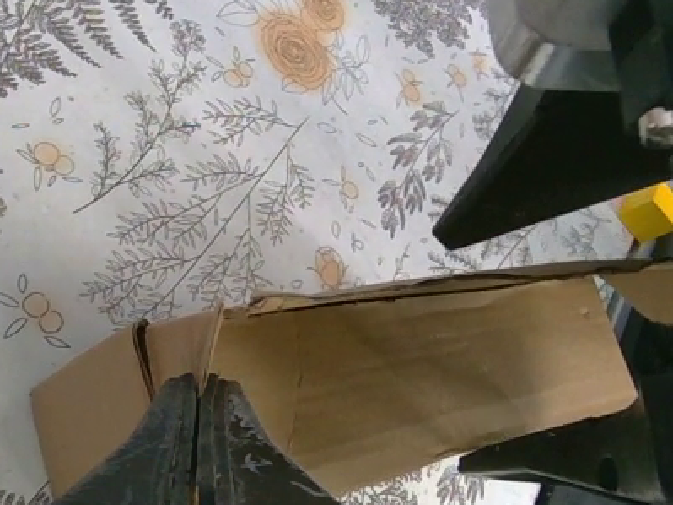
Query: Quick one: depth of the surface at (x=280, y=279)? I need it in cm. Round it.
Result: 31
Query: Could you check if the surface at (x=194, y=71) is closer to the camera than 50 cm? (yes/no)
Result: Yes.
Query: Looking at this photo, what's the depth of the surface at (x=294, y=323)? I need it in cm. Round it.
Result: 17
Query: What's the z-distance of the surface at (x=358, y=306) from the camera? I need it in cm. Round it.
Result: 18
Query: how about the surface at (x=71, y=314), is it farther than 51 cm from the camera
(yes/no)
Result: No.
